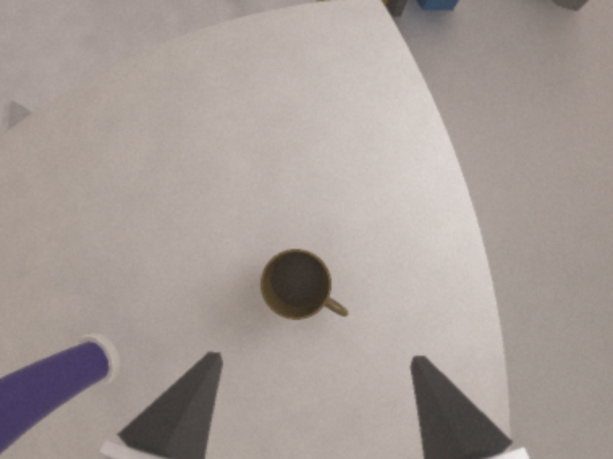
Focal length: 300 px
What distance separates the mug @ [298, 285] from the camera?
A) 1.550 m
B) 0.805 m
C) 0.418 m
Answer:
C
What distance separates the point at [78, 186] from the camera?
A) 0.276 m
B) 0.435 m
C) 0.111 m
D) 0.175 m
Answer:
B
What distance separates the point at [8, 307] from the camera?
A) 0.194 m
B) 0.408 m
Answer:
B
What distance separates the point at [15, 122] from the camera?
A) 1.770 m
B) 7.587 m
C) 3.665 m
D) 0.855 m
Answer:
D
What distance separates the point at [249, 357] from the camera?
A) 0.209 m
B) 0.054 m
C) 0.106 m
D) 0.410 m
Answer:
D
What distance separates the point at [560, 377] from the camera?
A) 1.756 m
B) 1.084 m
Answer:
B
